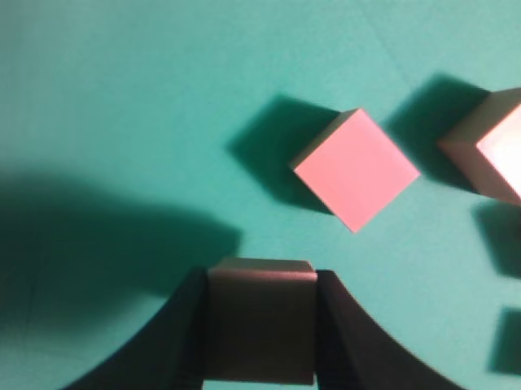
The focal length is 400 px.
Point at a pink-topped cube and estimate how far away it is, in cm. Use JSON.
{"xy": [356, 170], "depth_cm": 13.3}
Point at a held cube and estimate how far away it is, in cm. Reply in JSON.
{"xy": [260, 318], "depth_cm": 10.9}
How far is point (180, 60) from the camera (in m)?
0.159
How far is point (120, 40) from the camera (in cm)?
15.8
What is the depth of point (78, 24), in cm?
15.8
